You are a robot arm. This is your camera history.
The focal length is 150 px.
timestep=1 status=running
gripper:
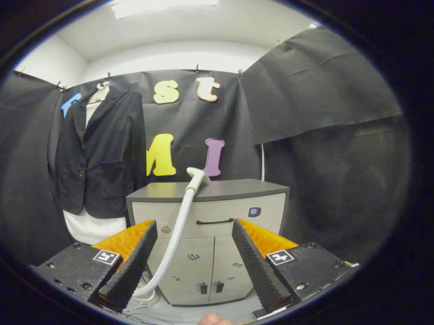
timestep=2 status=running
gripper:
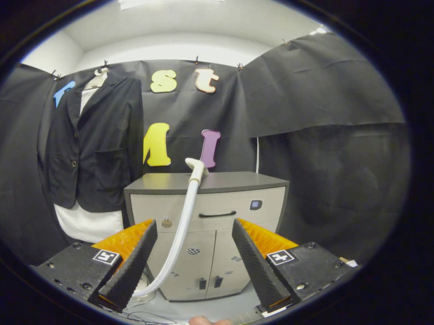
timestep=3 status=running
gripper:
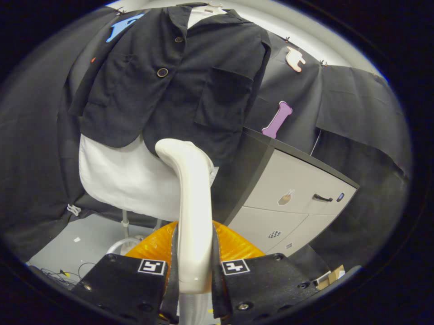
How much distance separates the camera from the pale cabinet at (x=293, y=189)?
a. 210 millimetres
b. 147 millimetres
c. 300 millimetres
c
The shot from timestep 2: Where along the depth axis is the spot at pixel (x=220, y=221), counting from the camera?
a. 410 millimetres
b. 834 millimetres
a
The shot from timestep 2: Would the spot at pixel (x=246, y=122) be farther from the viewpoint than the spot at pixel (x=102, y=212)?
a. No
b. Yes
b
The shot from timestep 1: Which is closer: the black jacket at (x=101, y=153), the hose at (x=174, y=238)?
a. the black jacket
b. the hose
b
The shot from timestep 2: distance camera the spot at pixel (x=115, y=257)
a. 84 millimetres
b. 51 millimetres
b
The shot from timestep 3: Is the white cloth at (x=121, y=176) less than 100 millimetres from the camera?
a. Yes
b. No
b
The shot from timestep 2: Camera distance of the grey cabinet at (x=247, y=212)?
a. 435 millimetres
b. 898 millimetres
a
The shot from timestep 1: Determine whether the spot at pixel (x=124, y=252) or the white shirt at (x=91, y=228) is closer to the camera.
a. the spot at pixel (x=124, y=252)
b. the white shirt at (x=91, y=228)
a
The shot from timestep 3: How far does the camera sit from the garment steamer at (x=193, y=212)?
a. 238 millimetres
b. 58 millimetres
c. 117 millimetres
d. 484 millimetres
c
